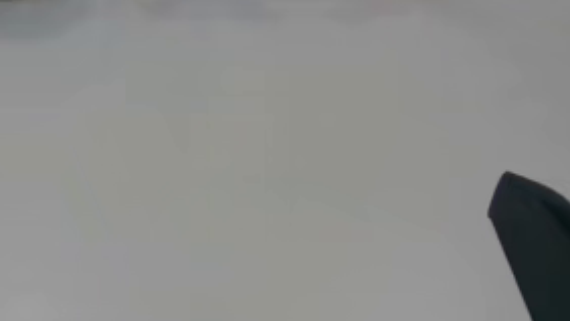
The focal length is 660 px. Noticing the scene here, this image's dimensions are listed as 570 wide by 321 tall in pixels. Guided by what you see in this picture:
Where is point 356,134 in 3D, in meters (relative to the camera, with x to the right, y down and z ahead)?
(0.039, -0.014, 0.383)

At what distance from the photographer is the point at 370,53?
0.455 metres

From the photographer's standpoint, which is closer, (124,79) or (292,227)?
(292,227)

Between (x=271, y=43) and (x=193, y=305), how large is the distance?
0.765 feet

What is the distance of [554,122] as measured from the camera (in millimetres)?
407

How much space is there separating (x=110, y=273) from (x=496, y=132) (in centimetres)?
23.5

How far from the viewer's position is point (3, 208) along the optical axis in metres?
0.308

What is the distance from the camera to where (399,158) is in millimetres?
369

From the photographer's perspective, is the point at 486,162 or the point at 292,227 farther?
the point at 486,162

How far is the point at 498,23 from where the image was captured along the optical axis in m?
0.501

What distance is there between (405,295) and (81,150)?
0.608 feet

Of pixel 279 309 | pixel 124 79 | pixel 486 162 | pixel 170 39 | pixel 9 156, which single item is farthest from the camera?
pixel 170 39

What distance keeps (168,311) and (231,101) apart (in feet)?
0.532

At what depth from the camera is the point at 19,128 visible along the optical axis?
1.182 feet

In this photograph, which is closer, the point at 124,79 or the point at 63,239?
the point at 63,239

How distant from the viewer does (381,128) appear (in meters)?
0.388

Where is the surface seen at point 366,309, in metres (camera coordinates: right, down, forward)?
(0.034, 0.064, 0.283)

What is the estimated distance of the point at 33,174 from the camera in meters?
0.331

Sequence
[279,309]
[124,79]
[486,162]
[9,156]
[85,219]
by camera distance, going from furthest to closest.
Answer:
[124,79], [486,162], [9,156], [85,219], [279,309]

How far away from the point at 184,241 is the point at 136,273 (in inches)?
1.18

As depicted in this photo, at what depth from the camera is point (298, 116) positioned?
393 millimetres

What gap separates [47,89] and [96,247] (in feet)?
0.473

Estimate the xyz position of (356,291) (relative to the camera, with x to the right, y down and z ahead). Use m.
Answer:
(0.030, 0.058, 0.290)
